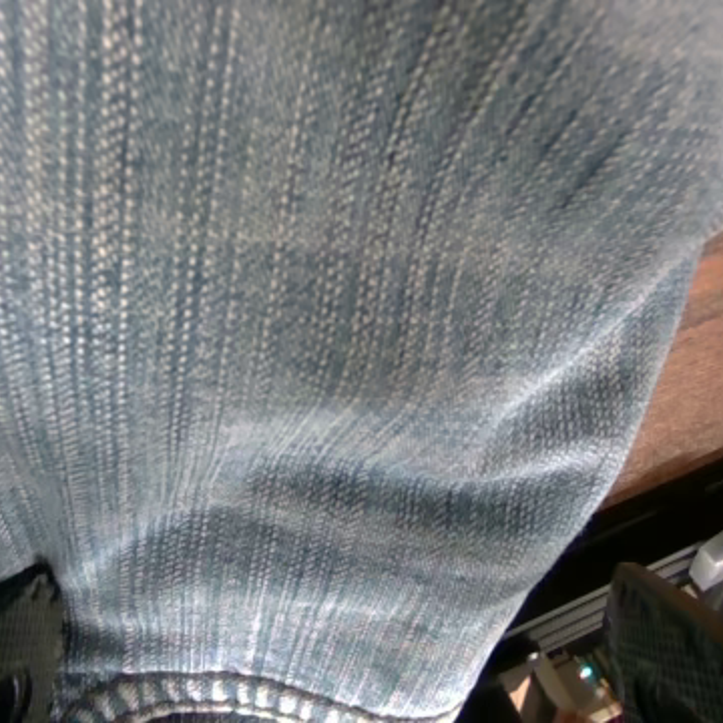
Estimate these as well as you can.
fingertip move to the denim at (189, 282) ... 15 millimetres to the left; 49 millimetres up; 4 millimetres back
